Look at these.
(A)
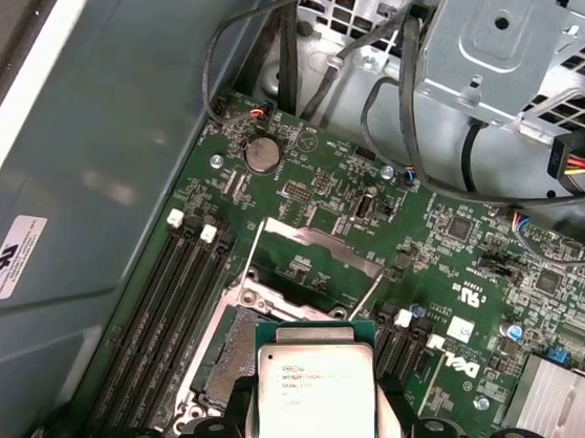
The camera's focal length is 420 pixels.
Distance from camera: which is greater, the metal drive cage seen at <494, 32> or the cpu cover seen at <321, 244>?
The cpu cover.
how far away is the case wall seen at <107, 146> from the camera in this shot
Approximately 16 centimeters.
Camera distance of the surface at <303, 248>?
Approximately 24 centimeters.
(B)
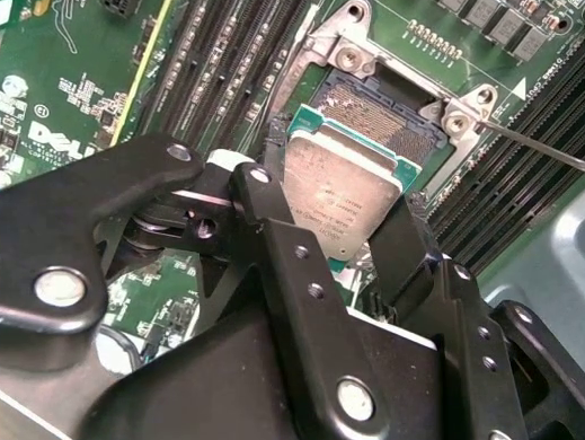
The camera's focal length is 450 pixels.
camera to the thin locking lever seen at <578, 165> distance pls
Approximately 12 centimeters.
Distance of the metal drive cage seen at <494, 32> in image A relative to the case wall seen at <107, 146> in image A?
Approximately 16 centimeters.
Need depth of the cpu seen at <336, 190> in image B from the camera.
Approximately 15 centimeters.
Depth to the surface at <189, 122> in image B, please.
Approximately 16 centimeters.
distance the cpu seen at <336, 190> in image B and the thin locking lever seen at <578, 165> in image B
Approximately 7 centimeters.
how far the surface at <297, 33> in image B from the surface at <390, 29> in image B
Approximately 3 centimeters.
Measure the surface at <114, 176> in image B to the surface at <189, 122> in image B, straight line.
Approximately 8 centimeters.
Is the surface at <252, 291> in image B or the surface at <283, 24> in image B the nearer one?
The surface at <252, 291> in image B.
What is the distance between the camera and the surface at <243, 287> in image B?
Approximately 9 centimeters.
